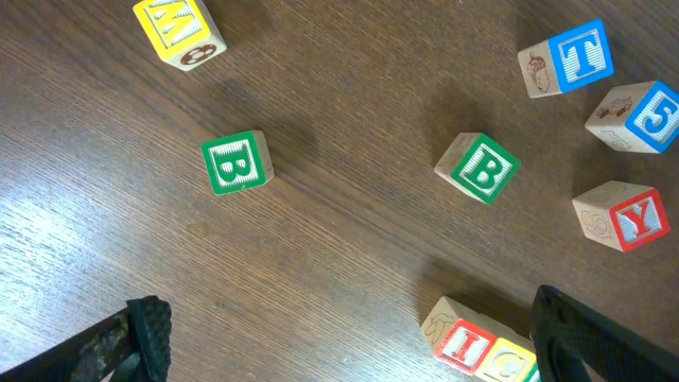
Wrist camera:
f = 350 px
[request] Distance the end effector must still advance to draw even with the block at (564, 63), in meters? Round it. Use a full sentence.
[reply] The remaining forward travel before the fingers are even with the block at (564, 63) is 0.13 meters.
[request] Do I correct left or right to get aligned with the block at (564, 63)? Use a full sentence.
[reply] For alignment with the block at (564, 63), the direction of travel is right.
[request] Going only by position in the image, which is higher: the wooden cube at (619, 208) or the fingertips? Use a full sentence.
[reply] The wooden cube at (619, 208) is higher in the image.
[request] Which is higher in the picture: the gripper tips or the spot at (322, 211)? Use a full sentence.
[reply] In the picture, the spot at (322, 211) appears higher than the gripper tips.
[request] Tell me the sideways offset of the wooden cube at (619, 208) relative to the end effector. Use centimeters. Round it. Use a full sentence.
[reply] The side-to-side move that centers the gripper on the wooden cube at (619, 208) is 16 centimeters right.
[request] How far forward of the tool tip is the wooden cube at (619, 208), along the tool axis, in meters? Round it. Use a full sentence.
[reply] To be level with the wooden cube at (619, 208), the gripper must still advance 0.10 meters.
